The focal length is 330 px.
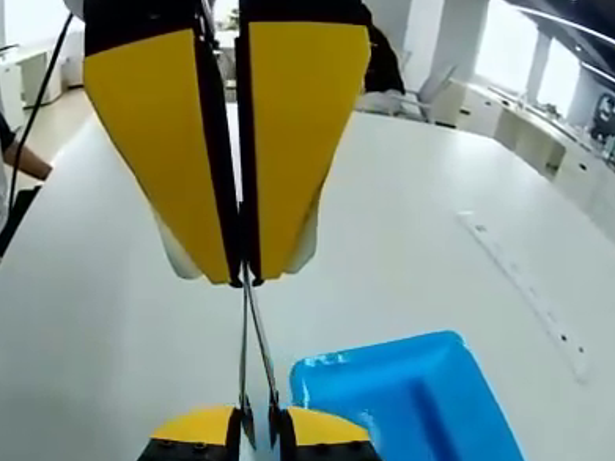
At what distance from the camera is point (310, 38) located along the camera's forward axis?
4.9cm

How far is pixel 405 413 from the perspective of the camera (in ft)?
0.662

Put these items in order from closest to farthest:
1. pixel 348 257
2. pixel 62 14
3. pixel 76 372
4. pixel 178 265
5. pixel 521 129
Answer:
1. pixel 178 265
2. pixel 76 372
3. pixel 348 257
4. pixel 521 129
5. pixel 62 14

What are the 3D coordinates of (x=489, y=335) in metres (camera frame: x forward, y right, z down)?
(0.278, 0.181, 0.097)

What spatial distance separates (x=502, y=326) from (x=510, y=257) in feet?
0.483

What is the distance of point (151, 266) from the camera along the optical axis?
0.894ft

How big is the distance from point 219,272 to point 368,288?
0.256 metres

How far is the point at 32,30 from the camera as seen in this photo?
2.603 m

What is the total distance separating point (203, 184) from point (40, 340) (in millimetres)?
242

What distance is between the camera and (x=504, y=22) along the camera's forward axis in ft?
11.046

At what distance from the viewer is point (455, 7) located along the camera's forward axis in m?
3.172

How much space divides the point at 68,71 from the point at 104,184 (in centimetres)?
466.9

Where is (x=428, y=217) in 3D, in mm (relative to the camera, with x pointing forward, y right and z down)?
(435, 166, -19)

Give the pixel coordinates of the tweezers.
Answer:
(244,340)

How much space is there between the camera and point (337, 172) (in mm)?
489

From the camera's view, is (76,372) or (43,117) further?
(43,117)

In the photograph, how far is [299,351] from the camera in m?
0.233

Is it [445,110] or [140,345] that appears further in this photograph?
[445,110]
